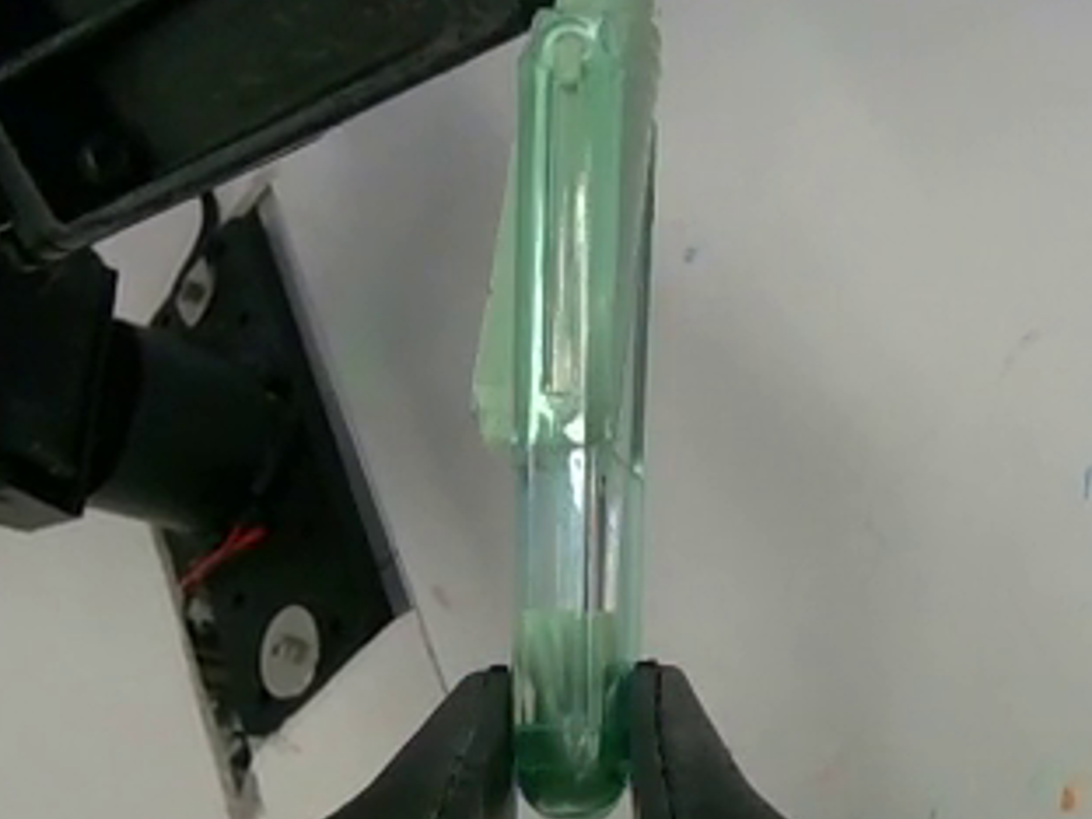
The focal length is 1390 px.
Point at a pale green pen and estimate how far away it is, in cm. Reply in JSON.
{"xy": [568, 295], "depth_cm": 13.9}
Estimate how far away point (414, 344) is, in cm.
44.2
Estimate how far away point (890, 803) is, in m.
0.29
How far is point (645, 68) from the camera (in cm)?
14.5
